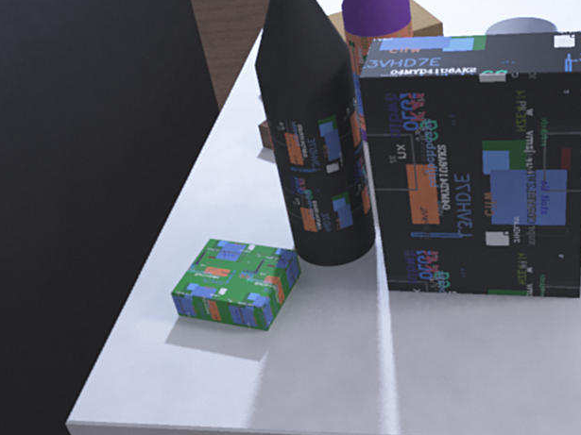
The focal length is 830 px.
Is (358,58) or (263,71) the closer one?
(263,71)

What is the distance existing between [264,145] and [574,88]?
42.7cm

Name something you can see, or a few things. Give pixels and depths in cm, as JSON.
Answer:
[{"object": "box", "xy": [237, 284], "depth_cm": 69.7}]

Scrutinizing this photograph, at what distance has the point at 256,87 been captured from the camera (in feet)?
3.370

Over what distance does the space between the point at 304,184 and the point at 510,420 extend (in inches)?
9.71

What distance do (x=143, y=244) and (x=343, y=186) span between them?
2.791ft

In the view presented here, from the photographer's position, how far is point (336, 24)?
0.981 meters

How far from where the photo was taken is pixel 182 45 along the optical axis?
5.475 ft

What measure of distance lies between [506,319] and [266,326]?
0.192 m

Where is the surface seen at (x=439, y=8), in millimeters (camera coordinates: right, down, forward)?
(201, -283, 1119)

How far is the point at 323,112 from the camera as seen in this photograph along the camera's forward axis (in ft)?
2.113

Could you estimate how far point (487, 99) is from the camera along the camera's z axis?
1.848 feet

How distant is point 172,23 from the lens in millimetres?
1620

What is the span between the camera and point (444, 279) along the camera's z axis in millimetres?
675

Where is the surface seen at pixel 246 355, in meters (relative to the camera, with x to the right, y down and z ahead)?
(-0.035, 0.110, 0.670)

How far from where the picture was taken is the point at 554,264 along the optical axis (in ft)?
2.093

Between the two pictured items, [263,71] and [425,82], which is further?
[263,71]
